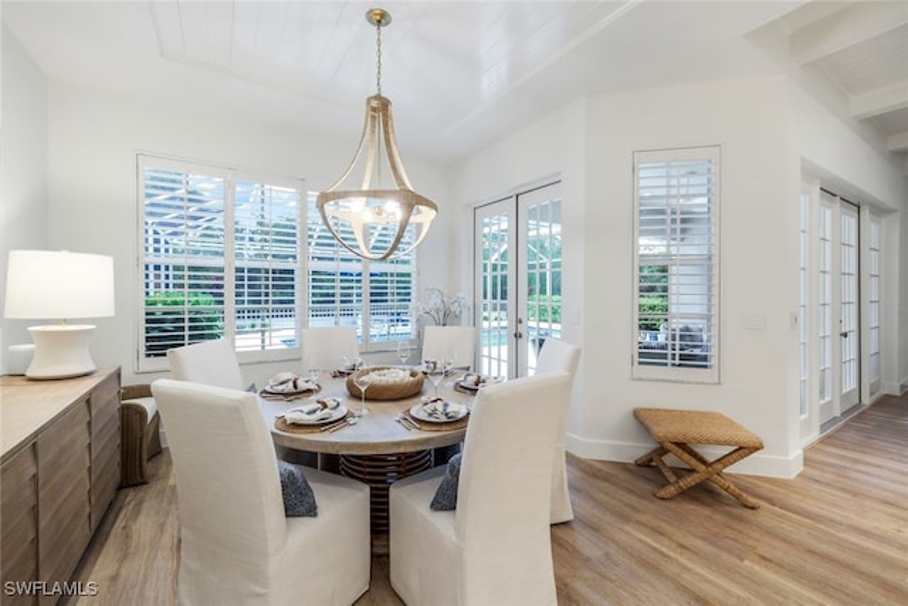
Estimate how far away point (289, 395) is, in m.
2.109
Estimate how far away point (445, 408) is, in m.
1.766
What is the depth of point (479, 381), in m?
2.328
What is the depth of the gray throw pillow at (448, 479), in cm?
152.7
